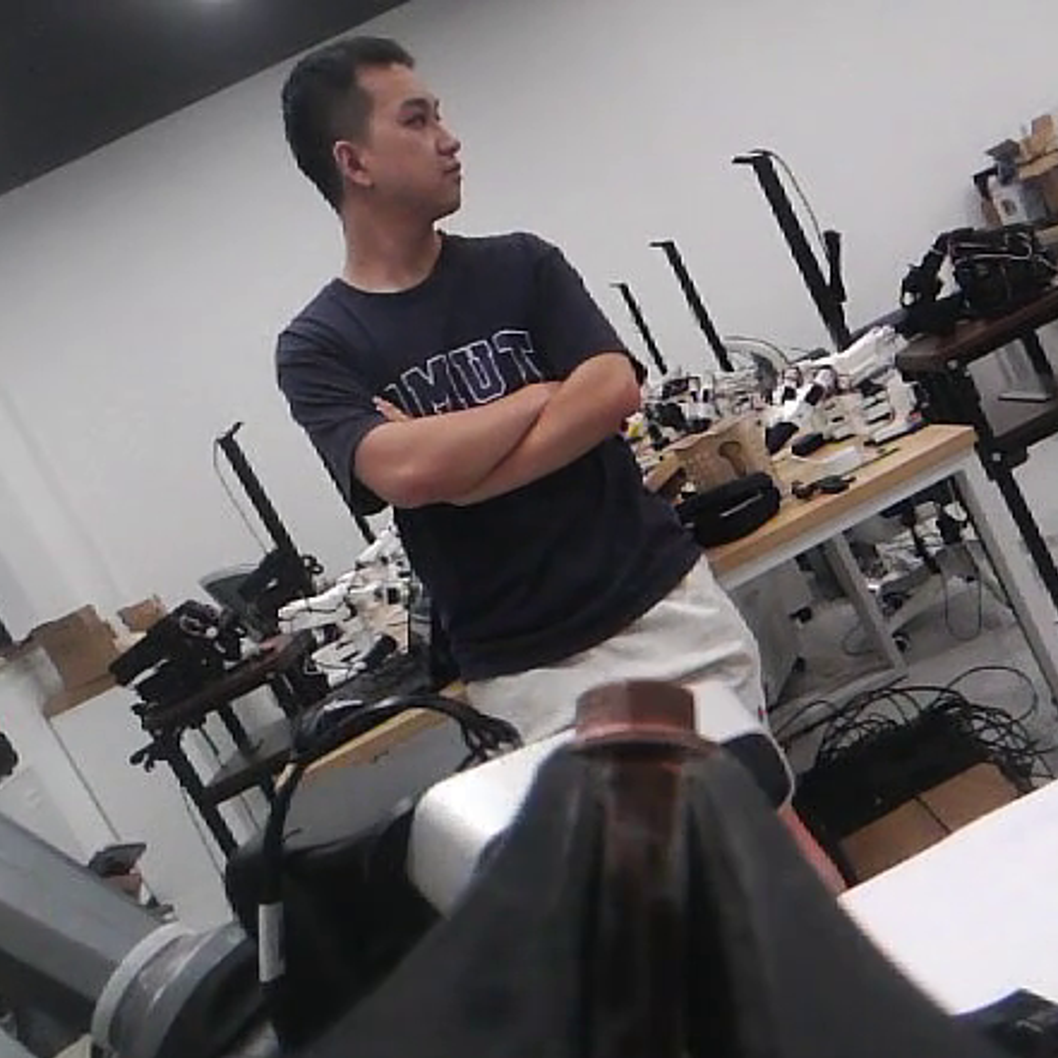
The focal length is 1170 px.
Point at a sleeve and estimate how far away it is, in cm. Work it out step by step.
Location: (325, 389)
Edge pixels: (311, 435), (371, 395)
Size in the image = √((371 - 311)² + (435 - 395)²) = 72 px
Physical size ≈ 8.5 cm
Depth = focal length × physical size / size in the image = 1170 × 8.5 / 72 = 138.1 cm
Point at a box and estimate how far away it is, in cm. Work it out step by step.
Location: (75, 641)
Edge pixels: (60, 620), (100, 677)
Size in the image = √((100 - 60)² + (677 - 620)²) = 70 px
Physical size ≈ 19.7 cm
Depth = focal length × physical size / size in the image = 1170 × 19.7 / 70 = 329.3 cm
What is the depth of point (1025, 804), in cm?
74.7
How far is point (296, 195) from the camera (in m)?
3.720
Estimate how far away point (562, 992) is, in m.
0.078
